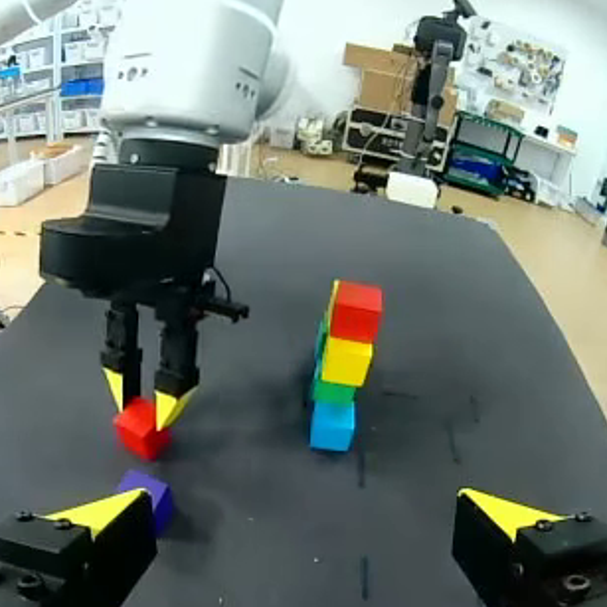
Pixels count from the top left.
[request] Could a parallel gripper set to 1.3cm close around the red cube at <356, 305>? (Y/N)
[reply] N
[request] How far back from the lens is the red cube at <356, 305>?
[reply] Roughly 27.3cm from the viewpoint.
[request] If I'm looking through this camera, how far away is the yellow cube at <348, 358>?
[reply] Around 28.8cm.
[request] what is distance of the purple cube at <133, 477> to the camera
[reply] Maybe 24.2cm.
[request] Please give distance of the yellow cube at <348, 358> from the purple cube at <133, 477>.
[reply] That's roughly 16.6cm.
